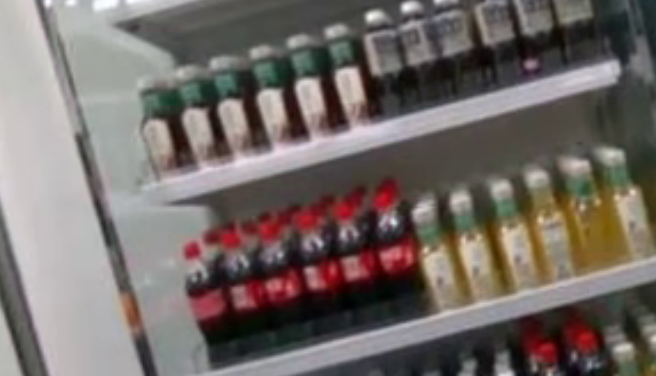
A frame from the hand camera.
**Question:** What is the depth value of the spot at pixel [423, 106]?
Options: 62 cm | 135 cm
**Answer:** 135 cm

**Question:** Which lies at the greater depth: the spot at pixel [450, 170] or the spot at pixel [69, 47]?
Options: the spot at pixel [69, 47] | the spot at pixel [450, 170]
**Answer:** the spot at pixel [450, 170]

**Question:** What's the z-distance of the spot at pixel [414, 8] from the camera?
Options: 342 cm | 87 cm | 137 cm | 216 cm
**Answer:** 137 cm

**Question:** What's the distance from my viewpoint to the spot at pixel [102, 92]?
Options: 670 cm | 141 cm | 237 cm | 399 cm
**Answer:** 141 cm

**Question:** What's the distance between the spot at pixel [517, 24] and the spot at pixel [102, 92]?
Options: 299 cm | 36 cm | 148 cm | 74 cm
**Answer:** 74 cm

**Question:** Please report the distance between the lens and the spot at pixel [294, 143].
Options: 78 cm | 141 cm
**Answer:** 141 cm

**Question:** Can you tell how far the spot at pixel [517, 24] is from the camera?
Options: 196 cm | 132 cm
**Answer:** 132 cm

